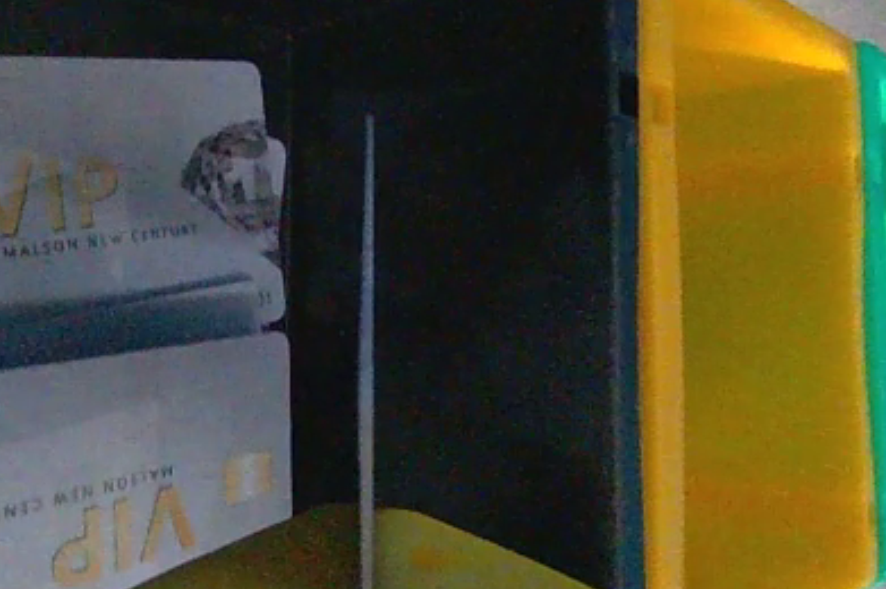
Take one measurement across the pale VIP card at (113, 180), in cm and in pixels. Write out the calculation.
True size ≈ 4.2 cm
Edges: (113, 60), (113, 297)
Apparent size = 297 − 60 = 237 px
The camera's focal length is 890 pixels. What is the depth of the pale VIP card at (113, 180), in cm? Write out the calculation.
Distance = focal length × true size ÷ apparent size = 890 × 4.2 ÷ 237 = 15.8 cm
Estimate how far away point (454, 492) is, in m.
0.16
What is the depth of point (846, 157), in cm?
22.6
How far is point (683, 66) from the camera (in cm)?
20.6
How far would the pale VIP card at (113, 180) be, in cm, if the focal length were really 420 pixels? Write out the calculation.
Distance = focal length × true size ÷ apparent size = 420 × 4.2 ÷ 237 = 7.4 cm
